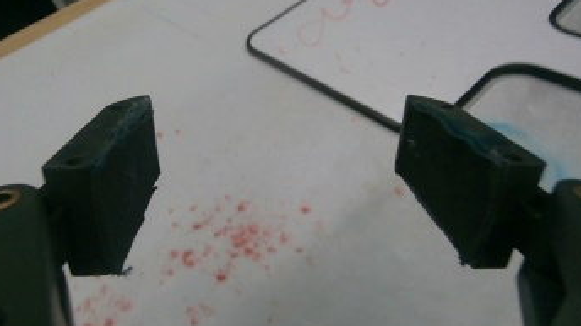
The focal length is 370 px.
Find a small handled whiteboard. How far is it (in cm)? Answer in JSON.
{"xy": [441, 24], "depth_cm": 24.8}
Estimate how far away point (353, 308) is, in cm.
14.6
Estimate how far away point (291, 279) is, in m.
0.159
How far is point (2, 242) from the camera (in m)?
0.061
